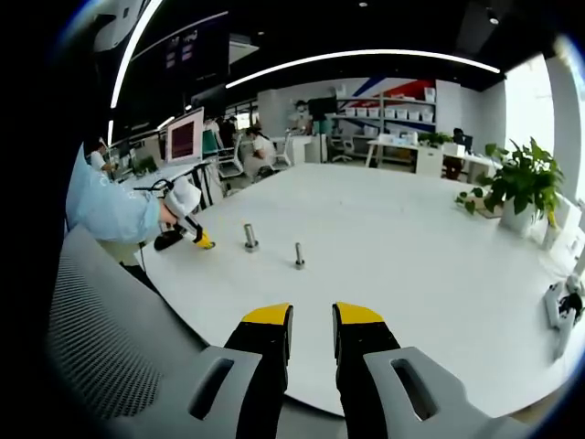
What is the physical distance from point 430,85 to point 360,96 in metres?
2.12

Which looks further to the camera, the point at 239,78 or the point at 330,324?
the point at 239,78

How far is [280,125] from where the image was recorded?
5.73 meters

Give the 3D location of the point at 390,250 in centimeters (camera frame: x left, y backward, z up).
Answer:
(-20.1, -42.0, -7.5)

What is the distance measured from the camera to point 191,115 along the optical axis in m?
0.68

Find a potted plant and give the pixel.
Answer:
(521, 184)

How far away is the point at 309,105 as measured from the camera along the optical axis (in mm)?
3719

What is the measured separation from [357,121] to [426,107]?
2.02 meters

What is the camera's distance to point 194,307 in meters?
0.29

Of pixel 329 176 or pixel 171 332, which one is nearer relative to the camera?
pixel 171 332

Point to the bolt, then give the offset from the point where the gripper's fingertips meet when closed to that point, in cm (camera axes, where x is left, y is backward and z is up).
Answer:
(298,255), offset (2.5, -25.8, -2.0)

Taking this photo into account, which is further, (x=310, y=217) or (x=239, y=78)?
(x=239, y=78)

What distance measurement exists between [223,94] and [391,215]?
1851 mm

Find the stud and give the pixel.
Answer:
[249, 236]

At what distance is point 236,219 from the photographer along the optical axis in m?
0.62

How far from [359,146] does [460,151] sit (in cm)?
299.3

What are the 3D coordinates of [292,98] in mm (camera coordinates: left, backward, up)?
(434, -5421, 3909)

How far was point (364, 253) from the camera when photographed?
41.9 cm

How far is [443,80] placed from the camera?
10.010 ft

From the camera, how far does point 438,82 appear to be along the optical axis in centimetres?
317.0
